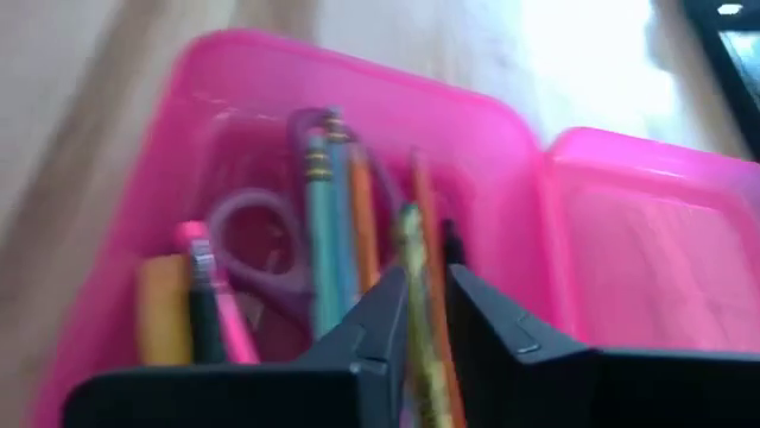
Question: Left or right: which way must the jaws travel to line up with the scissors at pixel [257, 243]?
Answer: Left.

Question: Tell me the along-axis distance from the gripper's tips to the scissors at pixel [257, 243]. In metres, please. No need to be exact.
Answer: About 0.04 m.

